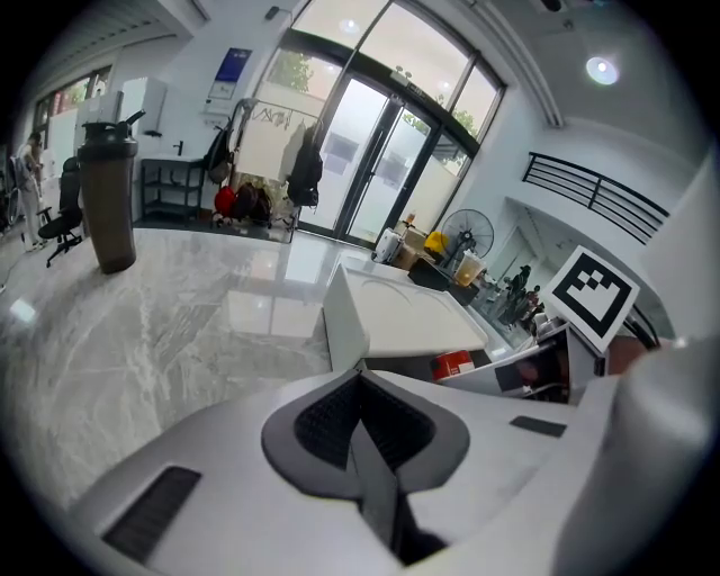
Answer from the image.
The distance between the lens and the lid at <394, 309> is 0.21 m.
In terms of distance to the camera, between the spot at <272, 322> and the spot at <452, 236> the larger belongs to the spot at <452, 236>.
Looking at the spot at <261, 151> and the spot at <476, 232>, the camera sits closer to the spot at <261, 151>.
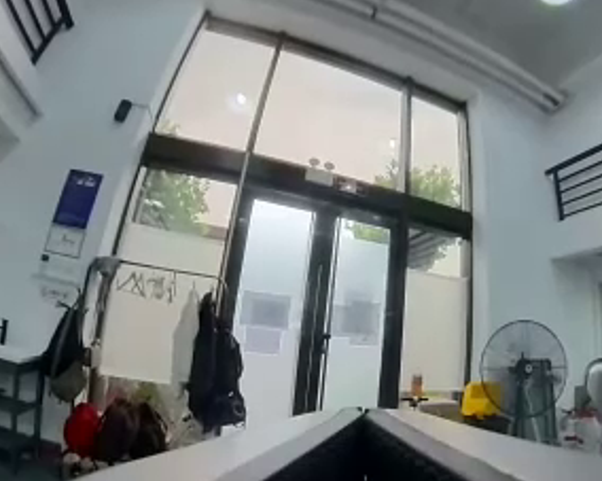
The distance between the lens and the white sheets at <263, 310> is 2.65 m.
In terms of distance to the camera, between the blue poster at <77, 202> and the spot at <600, 121> the larger belongs to the spot at <600, 121>.
Looking at the spot at <140, 41> and the spot at <433, 92>, the camera sits closer to the spot at <140, 41>.
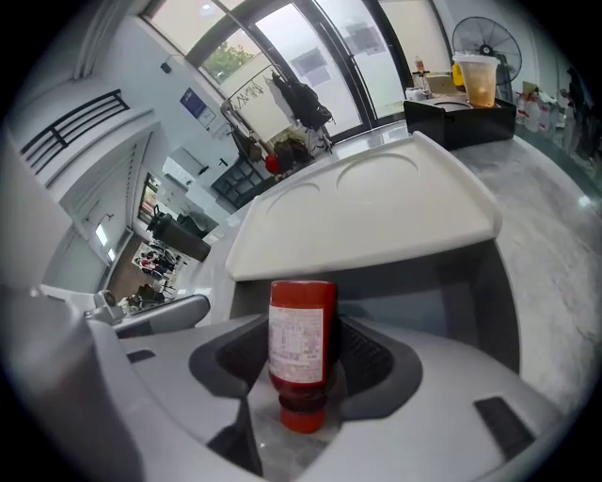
The distance between the lens and the open box at <428, 302> is 0.09 m.
In terms of distance to the camera, between the spot at <208, 308> and the spot at <419, 169> the larger belongs to the spot at <208, 308>.
Looking at the spot at <282, 244> and the spot at <197, 201>, the camera sits closer to the spot at <282, 244>.
